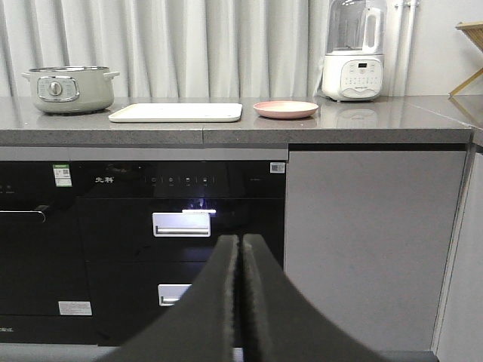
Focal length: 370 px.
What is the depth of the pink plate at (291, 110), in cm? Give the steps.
Real size ≈ 17.1 cm
Opposite edges: (256, 110), (315, 110)
Size in the image = 315 − 256 = 59 px
Distance from the camera = focal length × real size ÷ size in the image = 370 × 17.1 ÷ 59 = 107.2 cm
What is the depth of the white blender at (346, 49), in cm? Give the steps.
Real size ≈ 21.2 cm
Opposite edges: (326, 48), (381, 51)
Size in the image = √((381 − 326)² + (51 − 48)²) = 55 px
Distance from the camera = focal length × real size ÷ size in the image = 370 × 21.2 ÷ 55 = 142.6 cm
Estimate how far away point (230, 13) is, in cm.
144.9
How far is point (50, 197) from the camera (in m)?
1.060
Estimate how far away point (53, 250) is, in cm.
111.3
